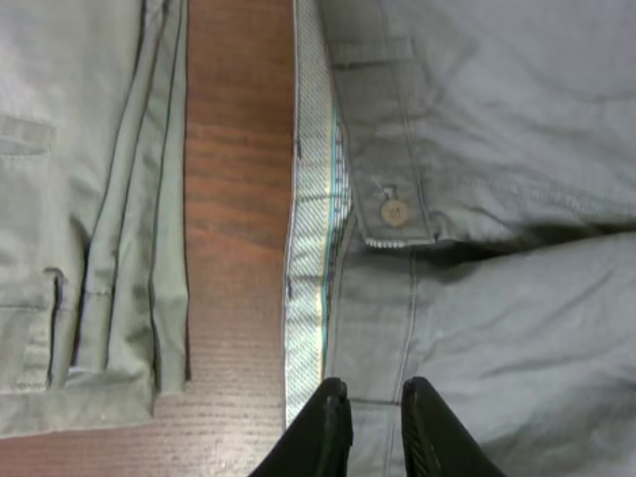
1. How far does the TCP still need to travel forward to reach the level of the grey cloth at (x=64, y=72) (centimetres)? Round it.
14 centimetres
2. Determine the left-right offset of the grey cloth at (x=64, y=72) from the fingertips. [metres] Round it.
0.14 metres left
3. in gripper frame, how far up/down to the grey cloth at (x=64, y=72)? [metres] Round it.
0.06 metres up
